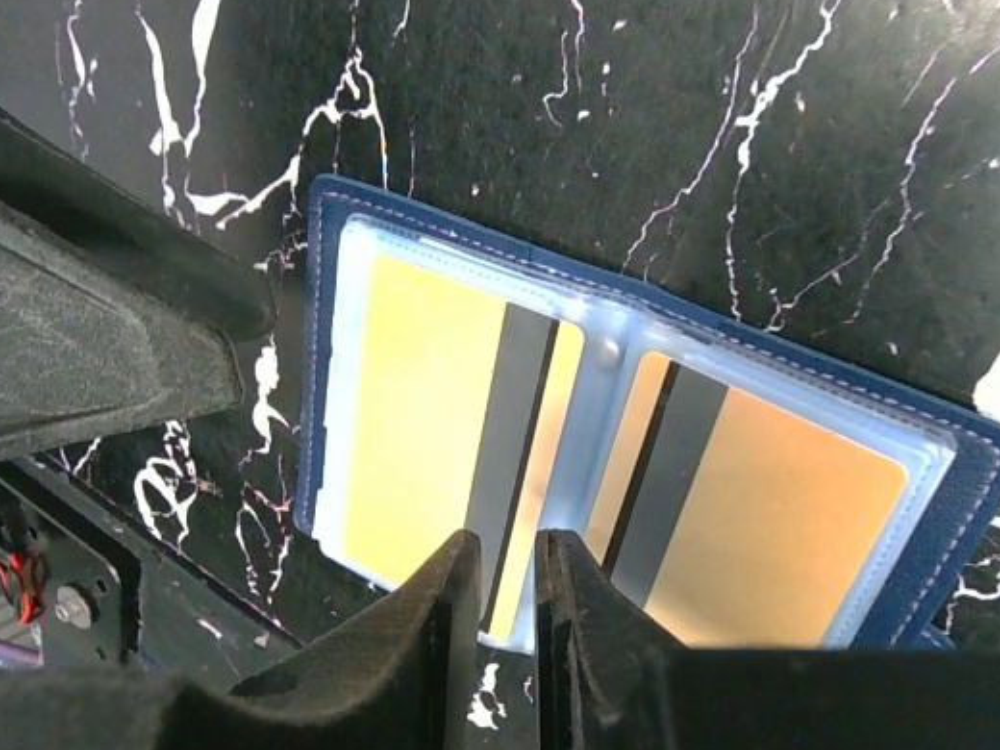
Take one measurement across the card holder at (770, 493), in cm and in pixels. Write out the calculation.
True span ≈ 15.7 cm
Opposite edges: (306, 371), (945, 596)
Apparent span = √((945 − 306)² + (596 − 371)²) = 677 px
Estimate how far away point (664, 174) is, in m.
0.145
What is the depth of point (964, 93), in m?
0.120
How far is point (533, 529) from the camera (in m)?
0.176
